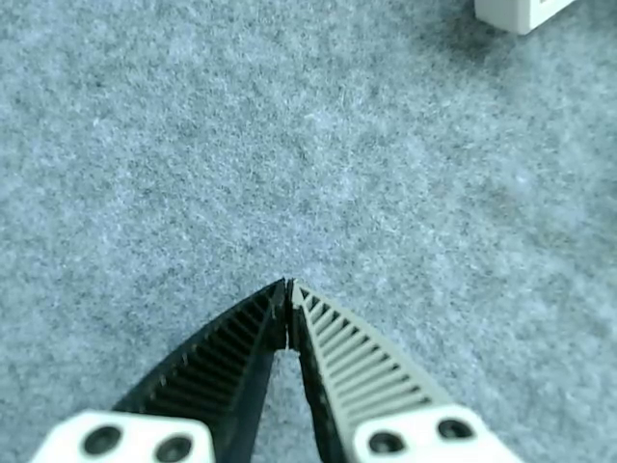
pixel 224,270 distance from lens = 13 cm.
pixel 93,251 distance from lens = 13 cm.
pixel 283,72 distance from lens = 13 cm.
